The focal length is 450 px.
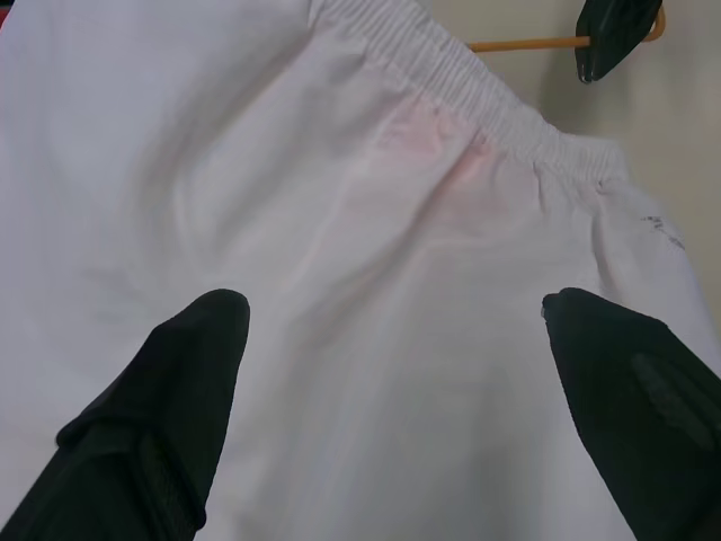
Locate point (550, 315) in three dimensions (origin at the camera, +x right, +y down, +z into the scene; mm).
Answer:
(43, 9, 99)

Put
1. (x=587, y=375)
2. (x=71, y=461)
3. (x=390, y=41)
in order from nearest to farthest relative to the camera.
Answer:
(x=71, y=461)
(x=587, y=375)
(x=390, y=41)

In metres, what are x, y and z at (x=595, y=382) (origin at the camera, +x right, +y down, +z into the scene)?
(0.042, 0.020, 0.079)

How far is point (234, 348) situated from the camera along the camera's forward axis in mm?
89

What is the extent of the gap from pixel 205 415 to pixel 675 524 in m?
0.07

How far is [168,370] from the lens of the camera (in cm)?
6.7

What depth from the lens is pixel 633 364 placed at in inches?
2.69

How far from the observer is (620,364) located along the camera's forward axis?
0.236 feet

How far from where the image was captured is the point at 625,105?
0.928 feet

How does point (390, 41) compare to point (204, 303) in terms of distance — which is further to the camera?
point (390, 41)

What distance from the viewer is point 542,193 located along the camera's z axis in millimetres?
177

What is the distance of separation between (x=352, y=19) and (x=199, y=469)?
15.8cm

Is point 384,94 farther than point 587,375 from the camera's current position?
Yes

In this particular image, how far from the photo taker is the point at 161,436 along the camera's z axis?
6.2cm

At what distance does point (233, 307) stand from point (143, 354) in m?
0.03

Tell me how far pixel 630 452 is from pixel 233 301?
0.08 meters

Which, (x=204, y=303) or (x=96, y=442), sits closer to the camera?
(x=96, y=442)

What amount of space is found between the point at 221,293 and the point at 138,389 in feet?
0.12

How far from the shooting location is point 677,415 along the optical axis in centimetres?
6.0

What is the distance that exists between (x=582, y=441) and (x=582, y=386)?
1.1cm

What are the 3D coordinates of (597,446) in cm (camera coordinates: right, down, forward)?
(4.3, 3.1, 7.8)

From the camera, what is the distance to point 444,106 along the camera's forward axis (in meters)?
0.17

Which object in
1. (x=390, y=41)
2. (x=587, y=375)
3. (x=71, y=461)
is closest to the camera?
(x=71, y=461)
